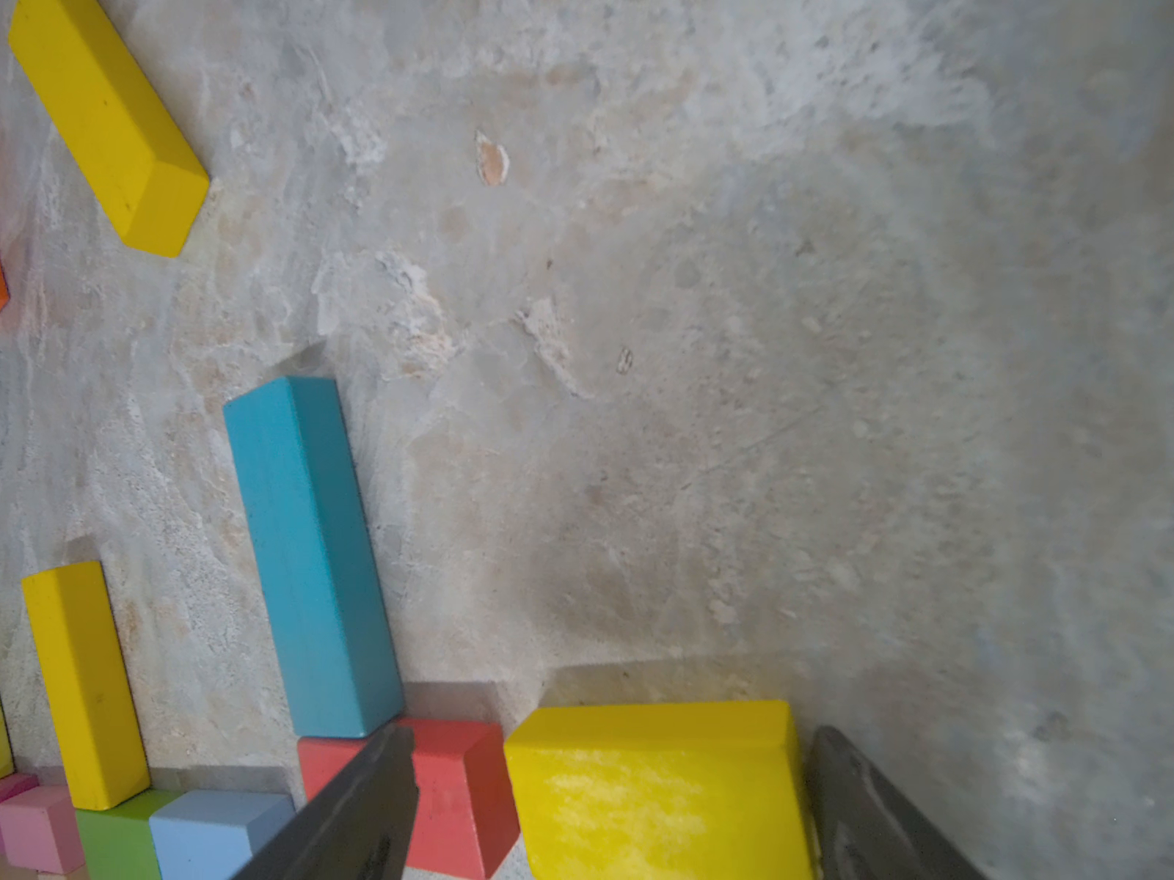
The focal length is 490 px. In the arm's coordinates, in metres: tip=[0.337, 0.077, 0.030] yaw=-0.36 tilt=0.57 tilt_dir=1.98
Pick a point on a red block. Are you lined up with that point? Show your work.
Red block: at (467, 814)
Going straight down, the gripper lands at: (607, 749)
Error right in the image ≈ -0.037 m
Error up in the image ≈ -0.026 m
Image right, in the arm's axes = (cos(yaw), sin(yaw)) = (cos(-0.36), sin(-0.36)) = (0.936, -0.352)
Image up, in the arm's axes = (-sin(yaw), cos(yaw)) = (0.352, 0.936)
Move = error right * image right + error up * image up = -0.037 * (0.936, -0.352) + (-0.026) * (0.352, 0.936) = (-0.044, -0.011) m
New position = tip + move = (0.337, 0.077) + (-0.044, -0.011) = (0.293, 0.066) m
Length of the move = sqrt((-0.044)^2 + (-0.011)^2) = 0.045 m
Lined up (within 0.02 m)? 0.045 >= 0.02, so no
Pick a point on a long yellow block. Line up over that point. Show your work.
Long yellow block: at (65, 594)
Going straight down, the gripper lands at: (607, 749)
Error right in the image ≈ -0.233 m
Error up in the image ≈ -0.002 m
Image right, in the arm's axes = (cos(yaw), sin(yaw)) = (cos(-0.36), sin(-0.36)) = (0.936, -0.352)
Image up, in the arm's axes = (-sin(yaw), cos(yaw)) = (0.352, 0.936)
Move = error right * image right + error up * image up = -0.233 * (0.936, -0.352) + (-0.002) * (0.352, 0.936) = (-0.219, 0.080) m
New position = tip + move = (0.337, 0.077) + (-0.219, 0.080) = (0.118, 0.157) m
Length of the move = sqrt((-0.219)^2 + 0.080^2) = 0.233 m
Lined up before moving (within 0.02 m)? 0.233 >= 0.02, so no
